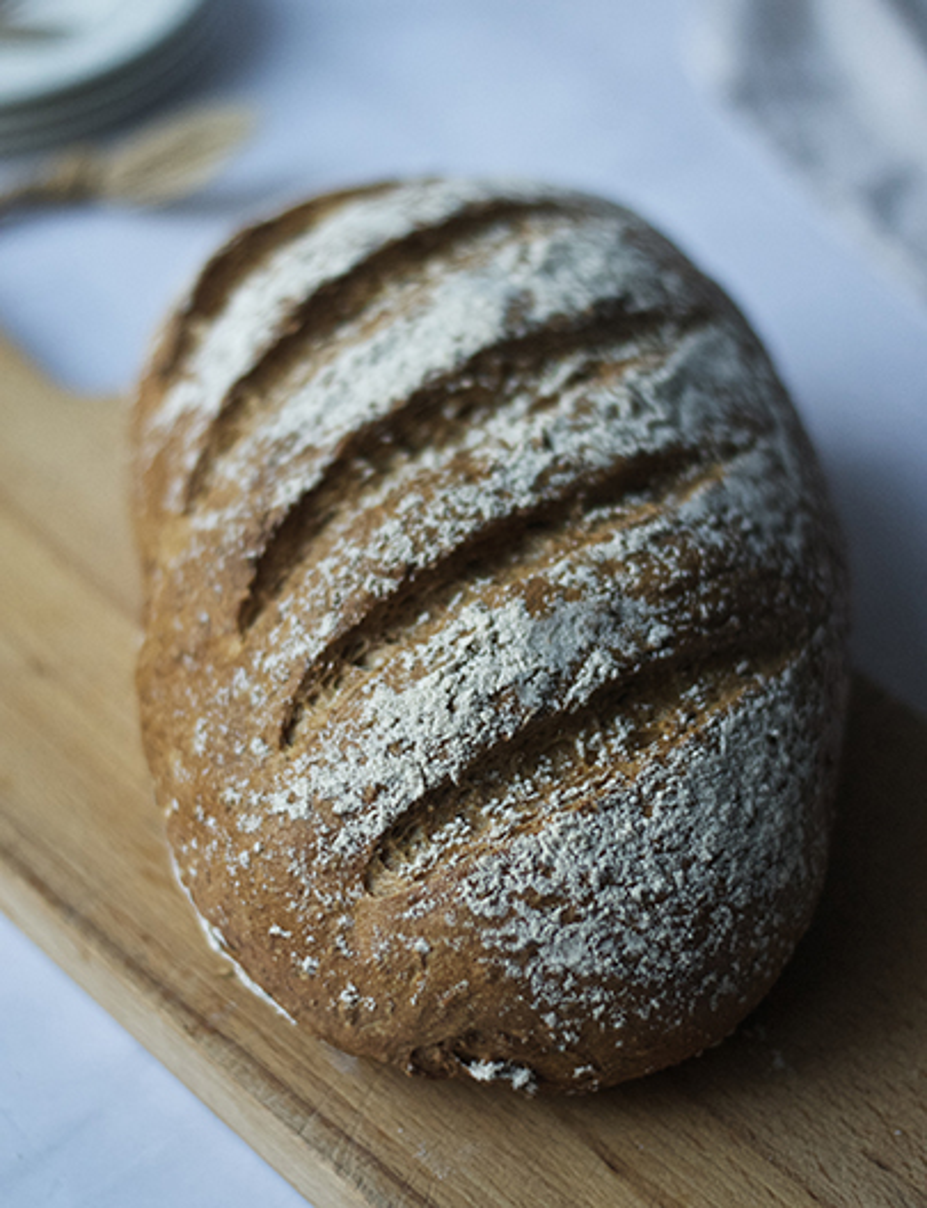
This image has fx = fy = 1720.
Confirm or deny: the crusty bread loaf at [486, 634] is wider than 8 cm.
Yes.

the depth at the crusty bread loaf at [486, 634] in cm?
About 38.3 cm.

